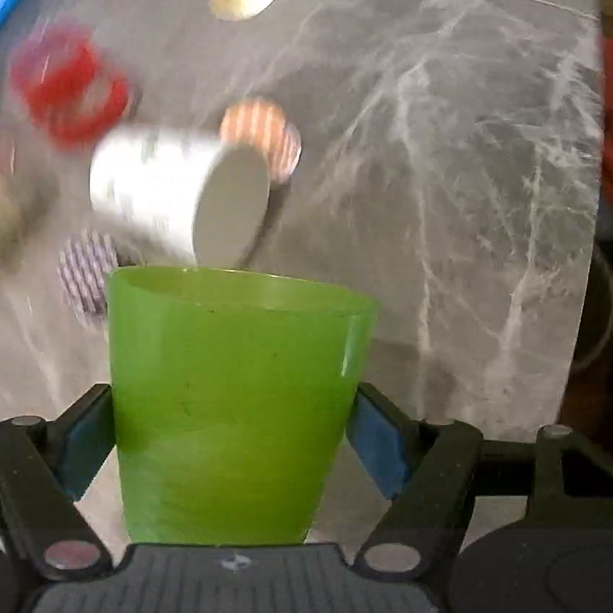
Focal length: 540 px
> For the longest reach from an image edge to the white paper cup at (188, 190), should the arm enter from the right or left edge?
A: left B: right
B: right
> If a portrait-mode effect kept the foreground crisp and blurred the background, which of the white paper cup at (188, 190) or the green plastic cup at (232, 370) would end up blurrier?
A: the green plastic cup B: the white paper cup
B: the white paper cup
